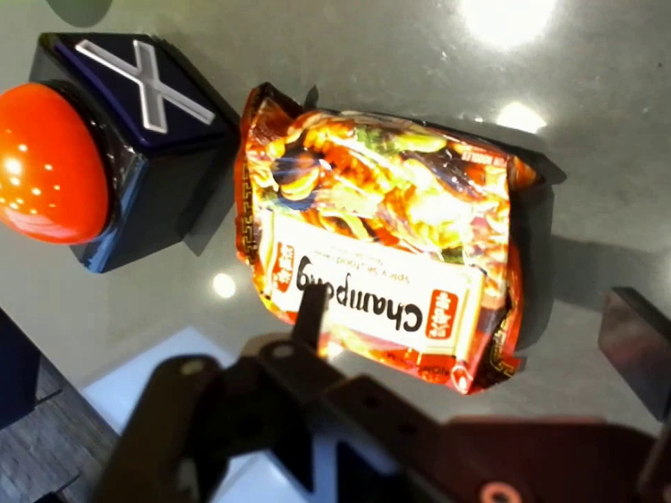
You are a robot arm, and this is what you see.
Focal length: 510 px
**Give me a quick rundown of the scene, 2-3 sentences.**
A shiny grey surface with bright light reflections holds a red and orange Champong packet, lying upside down relative to the camera. To its left is a dark cube with a big orange-red dome on one face and a light X on another. Dark, blurry gripper parts cover the bottom of the view.

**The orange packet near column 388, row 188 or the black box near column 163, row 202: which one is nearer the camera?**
the orange packet

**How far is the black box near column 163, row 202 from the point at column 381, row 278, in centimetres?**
14.4 centimeters

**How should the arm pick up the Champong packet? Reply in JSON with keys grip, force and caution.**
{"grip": "pinch across the sides of the packet", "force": "gentle", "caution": "don't crush the contents or tear the wrapper"}

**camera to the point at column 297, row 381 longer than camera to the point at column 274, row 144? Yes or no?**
no

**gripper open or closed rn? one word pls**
Open

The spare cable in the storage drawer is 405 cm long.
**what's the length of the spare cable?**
405 cm

